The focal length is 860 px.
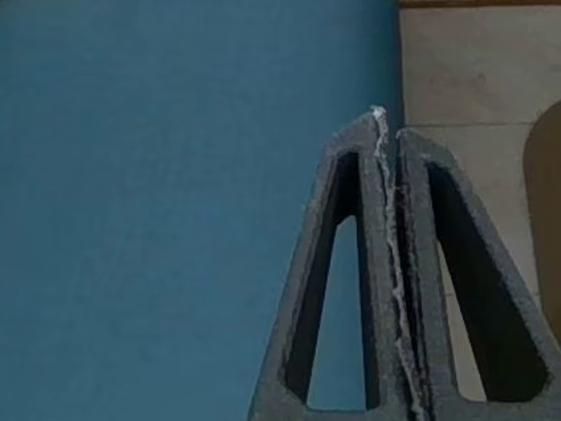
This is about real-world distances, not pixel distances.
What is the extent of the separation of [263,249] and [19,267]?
0.209m

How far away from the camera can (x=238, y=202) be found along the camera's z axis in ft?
2.520

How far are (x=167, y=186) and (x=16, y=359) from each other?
0.660 feet

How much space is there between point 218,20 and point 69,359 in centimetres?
43.0

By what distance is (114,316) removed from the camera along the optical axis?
702 millimetres

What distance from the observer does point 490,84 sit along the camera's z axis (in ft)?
5.057

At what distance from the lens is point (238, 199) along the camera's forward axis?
770 millimetres

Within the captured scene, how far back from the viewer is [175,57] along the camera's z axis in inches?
35.85

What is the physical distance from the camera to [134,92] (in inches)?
34.68

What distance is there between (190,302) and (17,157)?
0.254 m

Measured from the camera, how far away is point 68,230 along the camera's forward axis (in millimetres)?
767

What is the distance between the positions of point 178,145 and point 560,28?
1.047 meters

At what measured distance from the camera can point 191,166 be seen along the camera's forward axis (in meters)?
0.801

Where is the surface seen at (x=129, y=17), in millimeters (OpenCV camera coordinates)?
(-167, -216, 964)

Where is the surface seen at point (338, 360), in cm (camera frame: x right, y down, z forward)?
(4.4, 10.8, 63.3)

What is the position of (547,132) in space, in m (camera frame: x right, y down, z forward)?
(0.434, -0.129, 1.389)

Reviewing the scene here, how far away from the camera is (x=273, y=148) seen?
807mm

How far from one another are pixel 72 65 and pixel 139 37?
3.09 inches
